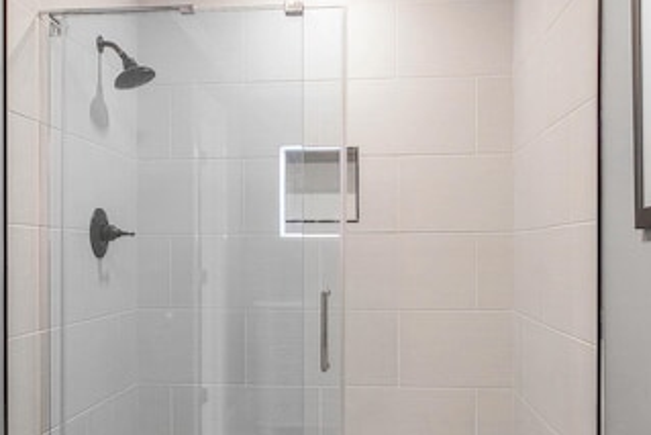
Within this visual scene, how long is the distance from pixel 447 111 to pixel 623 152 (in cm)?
119

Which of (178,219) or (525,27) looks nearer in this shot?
(178,219)

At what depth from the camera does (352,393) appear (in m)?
2.73

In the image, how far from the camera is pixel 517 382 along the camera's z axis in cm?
264

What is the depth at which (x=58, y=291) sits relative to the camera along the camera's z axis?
1.95m

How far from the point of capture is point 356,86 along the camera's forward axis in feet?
9.12

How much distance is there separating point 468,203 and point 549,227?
0.58 metres

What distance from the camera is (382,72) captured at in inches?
110

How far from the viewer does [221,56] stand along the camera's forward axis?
204 cm

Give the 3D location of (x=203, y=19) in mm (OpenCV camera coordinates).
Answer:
(-371, -589, 2019)

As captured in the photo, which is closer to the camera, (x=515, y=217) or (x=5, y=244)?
(x=5, y=244)

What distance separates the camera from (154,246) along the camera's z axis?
6.69ft

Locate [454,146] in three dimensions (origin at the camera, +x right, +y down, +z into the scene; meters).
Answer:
(0.50, -0.28, 2.76)

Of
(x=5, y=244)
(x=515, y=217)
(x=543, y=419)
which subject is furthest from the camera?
(x=515, y=217)

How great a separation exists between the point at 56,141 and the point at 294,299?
0.86 m

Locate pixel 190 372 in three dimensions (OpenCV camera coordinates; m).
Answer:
(-0.42, 0.48, 2.03)

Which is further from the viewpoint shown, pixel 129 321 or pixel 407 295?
pixel 407 295

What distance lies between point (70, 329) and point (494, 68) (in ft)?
6.17

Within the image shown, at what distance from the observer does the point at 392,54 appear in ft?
9.14

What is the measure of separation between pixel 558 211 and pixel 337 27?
854 millimetres

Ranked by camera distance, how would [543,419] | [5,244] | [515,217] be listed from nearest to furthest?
[5,244] < [543,419] < [515,217]

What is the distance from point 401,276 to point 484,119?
27.5 inches

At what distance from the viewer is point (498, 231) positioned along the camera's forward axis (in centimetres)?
273
